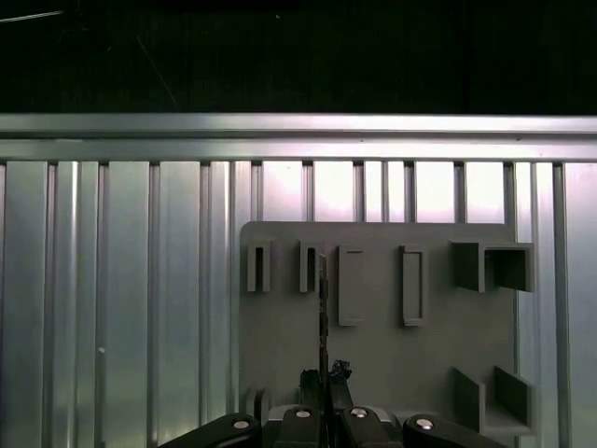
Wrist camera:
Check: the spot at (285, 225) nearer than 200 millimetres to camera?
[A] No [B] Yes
[A] No
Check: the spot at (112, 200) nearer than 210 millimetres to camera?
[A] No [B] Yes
[A] No
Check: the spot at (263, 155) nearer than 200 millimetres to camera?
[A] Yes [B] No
[B] No
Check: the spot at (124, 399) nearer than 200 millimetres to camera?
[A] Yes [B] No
[B] No
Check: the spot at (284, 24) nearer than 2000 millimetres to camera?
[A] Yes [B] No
[A] Yes
